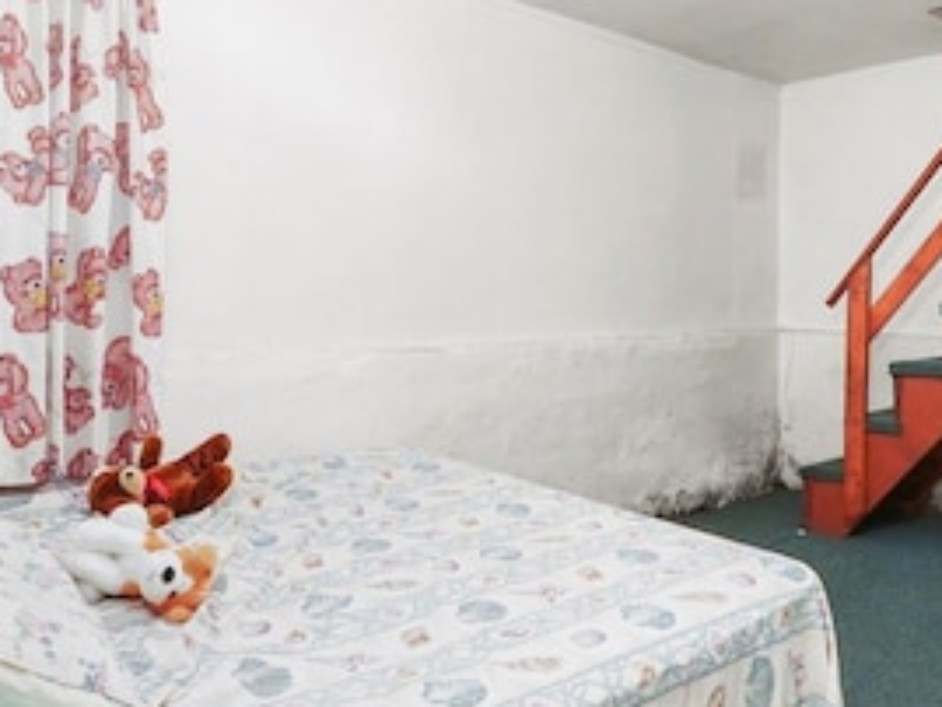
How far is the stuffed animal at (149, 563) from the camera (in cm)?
152.1
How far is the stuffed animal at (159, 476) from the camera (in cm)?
202.3
